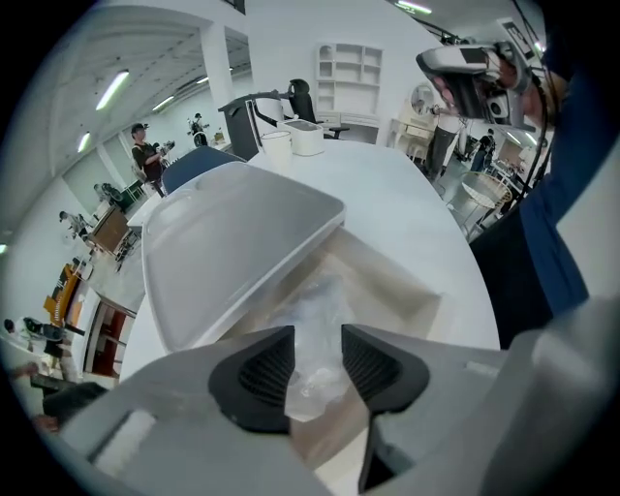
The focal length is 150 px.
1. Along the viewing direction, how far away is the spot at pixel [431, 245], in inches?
8.3
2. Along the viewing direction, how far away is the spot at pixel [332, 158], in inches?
16.3
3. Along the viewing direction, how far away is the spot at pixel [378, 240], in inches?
8.7
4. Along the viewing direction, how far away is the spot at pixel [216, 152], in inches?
20.5
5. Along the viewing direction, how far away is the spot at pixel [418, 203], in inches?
10.9
